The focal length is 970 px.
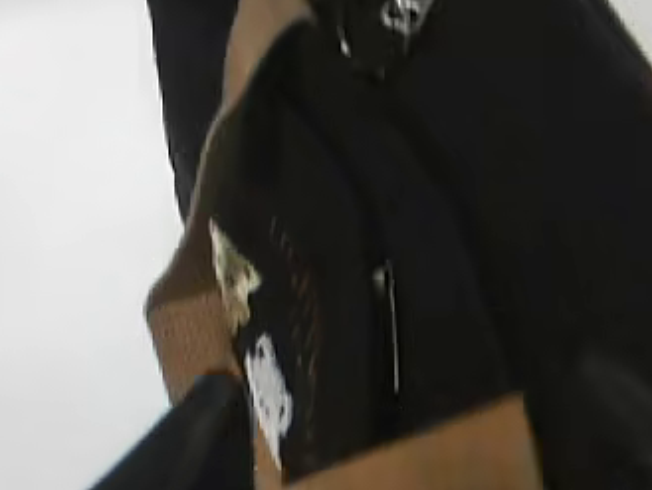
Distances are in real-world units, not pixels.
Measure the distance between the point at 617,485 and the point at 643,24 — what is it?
0.369m

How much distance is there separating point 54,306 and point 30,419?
0.047 meters

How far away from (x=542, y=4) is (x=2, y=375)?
27.6 cm

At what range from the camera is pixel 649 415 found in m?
0.100

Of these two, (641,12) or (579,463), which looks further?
(641,12)

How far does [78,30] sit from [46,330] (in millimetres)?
147

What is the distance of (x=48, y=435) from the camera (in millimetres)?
395

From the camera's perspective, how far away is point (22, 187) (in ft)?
1.450

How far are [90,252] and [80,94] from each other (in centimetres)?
8.0

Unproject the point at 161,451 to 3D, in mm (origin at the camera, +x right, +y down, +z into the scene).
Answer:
(-16, 20, 98)

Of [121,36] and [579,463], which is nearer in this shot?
[579,463]

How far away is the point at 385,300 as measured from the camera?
0.211m

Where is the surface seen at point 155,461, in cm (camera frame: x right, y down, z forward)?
(-1.6, 2.1, 9.6)

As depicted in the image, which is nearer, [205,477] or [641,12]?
[205,477]

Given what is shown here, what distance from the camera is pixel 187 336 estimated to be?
294 mm

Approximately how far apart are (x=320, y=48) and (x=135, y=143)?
0.224 meters

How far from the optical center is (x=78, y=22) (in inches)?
18.62

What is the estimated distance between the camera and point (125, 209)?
0.429 meters

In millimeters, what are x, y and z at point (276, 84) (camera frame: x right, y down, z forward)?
(-12, -39, 239)

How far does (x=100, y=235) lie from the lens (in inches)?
16.76

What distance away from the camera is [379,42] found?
235mm
